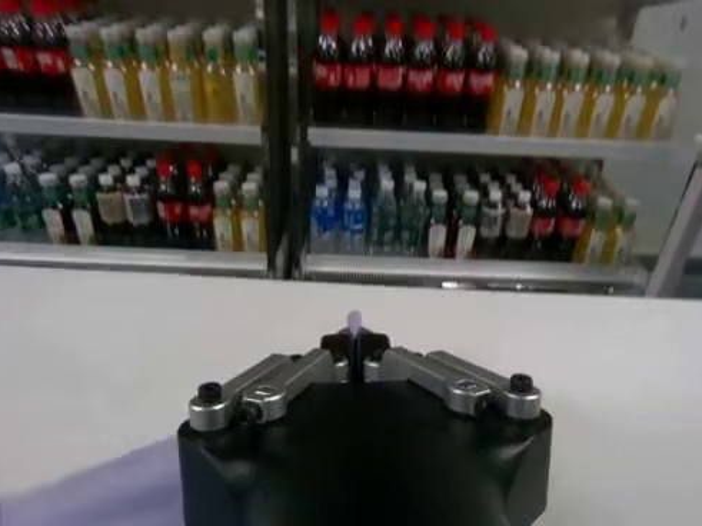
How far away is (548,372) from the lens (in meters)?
0.31

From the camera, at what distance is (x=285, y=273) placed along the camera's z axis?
47.82 inches

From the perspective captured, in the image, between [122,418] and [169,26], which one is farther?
[169,26]

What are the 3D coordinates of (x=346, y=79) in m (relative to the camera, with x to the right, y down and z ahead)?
(-0.009, -0.426, 1.086)

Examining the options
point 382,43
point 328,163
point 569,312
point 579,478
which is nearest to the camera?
point 579,478

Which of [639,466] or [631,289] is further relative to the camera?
[631,289]

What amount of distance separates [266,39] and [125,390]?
2.792ft

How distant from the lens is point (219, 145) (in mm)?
1328

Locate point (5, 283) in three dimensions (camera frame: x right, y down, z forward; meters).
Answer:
(-0.267, 0.016, 0.367)

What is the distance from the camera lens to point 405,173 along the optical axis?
1.25 meters

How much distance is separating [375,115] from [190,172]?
481mm

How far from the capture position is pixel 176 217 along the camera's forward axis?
3.979 feet

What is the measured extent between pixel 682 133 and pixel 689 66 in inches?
6.02

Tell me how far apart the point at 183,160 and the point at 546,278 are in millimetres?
987

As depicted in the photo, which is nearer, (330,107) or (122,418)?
(122,418)

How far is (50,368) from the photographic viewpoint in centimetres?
29.3

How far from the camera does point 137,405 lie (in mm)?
271

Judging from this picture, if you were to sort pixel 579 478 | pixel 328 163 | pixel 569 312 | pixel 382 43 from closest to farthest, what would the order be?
pixel 579 478 → pixel 569 312 → pixel 382 43 → pixel 328 163

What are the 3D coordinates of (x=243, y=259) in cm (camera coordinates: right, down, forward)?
(-27.6, -0.9, 121.8)

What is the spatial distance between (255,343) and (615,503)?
0.23 m

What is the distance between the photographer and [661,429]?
10.50 inches

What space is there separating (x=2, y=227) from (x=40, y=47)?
0.46 meters

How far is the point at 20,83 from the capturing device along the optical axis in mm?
1075
